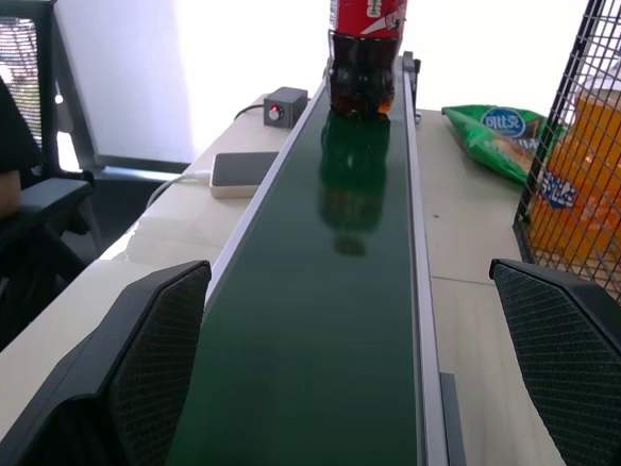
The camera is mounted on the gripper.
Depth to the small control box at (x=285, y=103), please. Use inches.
21.8 inches
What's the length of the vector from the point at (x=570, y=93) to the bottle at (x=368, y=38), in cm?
15.4 centimeters
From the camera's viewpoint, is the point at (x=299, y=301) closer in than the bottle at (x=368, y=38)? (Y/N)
Y
